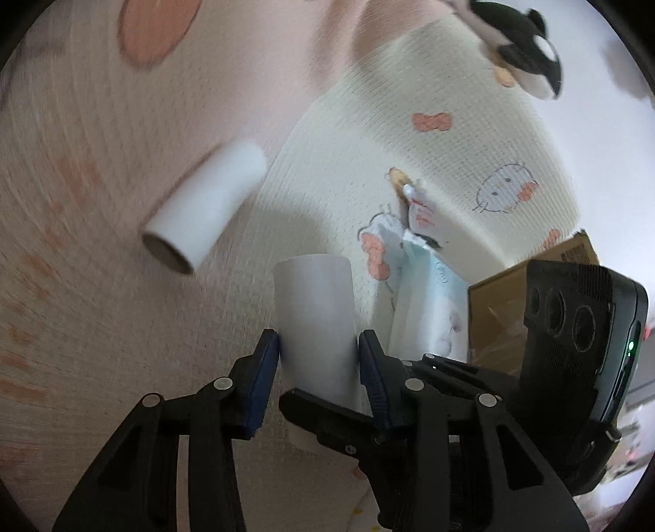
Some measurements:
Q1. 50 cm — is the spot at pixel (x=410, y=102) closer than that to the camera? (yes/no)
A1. yes

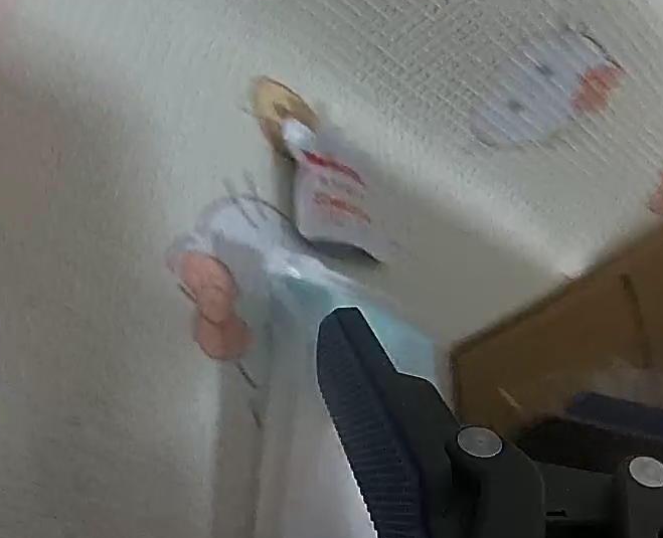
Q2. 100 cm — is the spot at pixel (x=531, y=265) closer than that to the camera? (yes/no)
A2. yes

